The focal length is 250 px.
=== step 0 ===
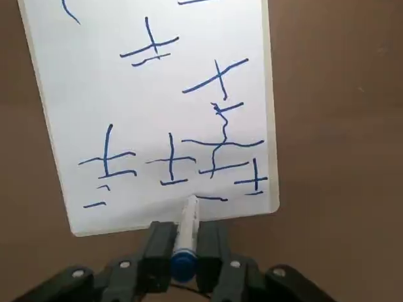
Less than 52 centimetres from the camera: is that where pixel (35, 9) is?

Yes

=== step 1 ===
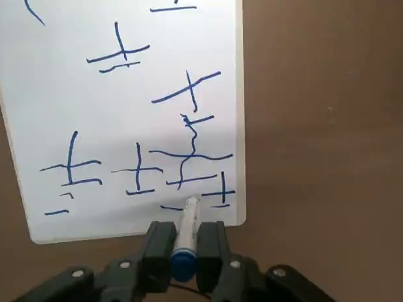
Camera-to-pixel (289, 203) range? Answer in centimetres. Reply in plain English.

It's about 27.5 centimetres away.

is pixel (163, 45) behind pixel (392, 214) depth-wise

No

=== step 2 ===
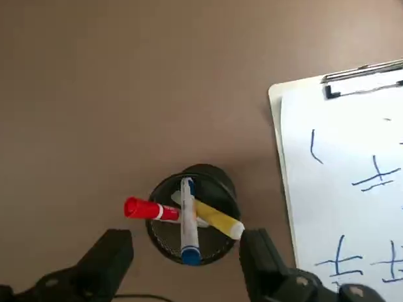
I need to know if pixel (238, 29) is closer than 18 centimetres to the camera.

No

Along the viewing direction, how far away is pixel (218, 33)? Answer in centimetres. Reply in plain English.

Approximately 31.3 centimetres.

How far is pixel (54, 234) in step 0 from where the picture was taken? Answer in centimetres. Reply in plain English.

Approximately 26.7 centimetres.

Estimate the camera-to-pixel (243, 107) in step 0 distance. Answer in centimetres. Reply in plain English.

Roughly 25.0 centimetres.

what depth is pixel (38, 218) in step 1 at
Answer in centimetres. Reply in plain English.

It's roughly 25.3 centimetres from the lens.

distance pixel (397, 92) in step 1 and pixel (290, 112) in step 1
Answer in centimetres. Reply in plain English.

Close to 11.7 centimetres.

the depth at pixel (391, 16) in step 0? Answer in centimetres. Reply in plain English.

24.2 centimetres or so.

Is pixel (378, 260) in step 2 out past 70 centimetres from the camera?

No

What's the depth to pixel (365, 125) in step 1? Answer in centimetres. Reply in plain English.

26.4 centimetres or so.

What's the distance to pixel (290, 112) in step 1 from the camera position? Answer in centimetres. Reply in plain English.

Roughly 25.4 centimetres.

